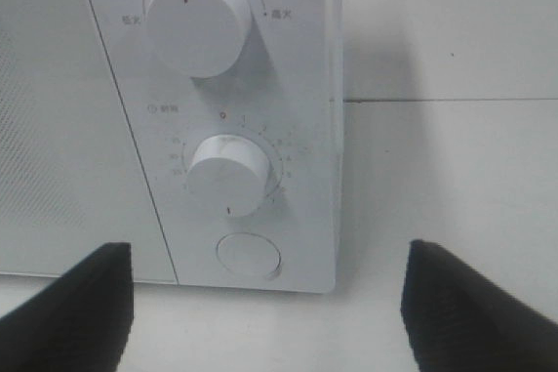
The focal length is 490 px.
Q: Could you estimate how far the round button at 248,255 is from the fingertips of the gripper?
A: about 156 mm
